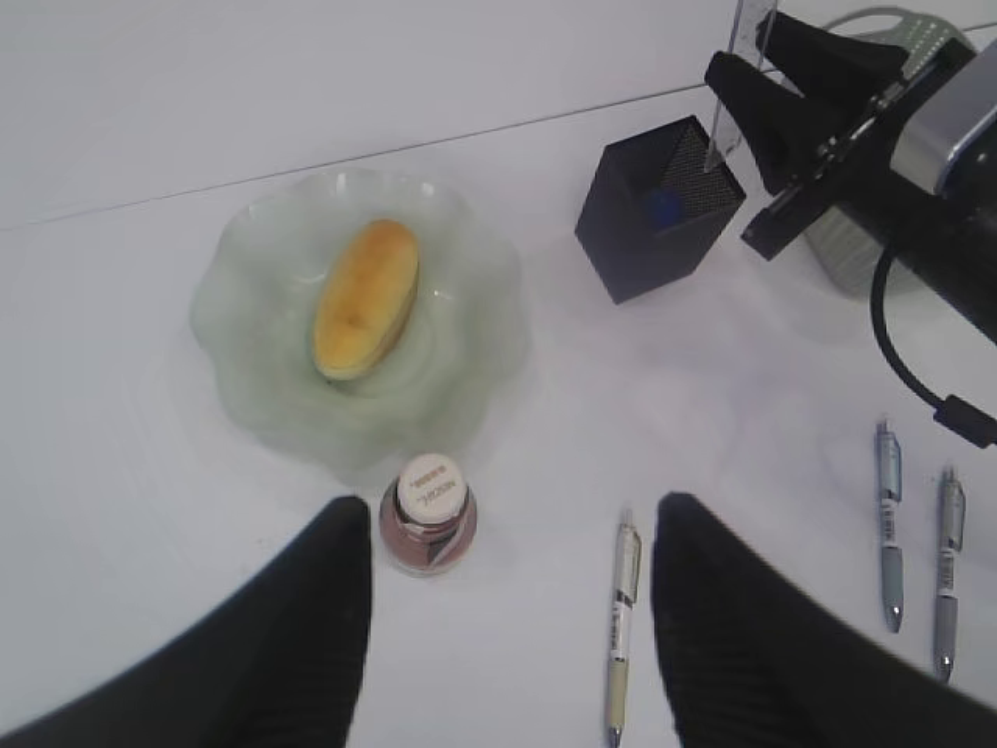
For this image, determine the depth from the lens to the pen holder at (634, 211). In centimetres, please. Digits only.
49.3
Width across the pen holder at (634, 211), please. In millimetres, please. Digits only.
122
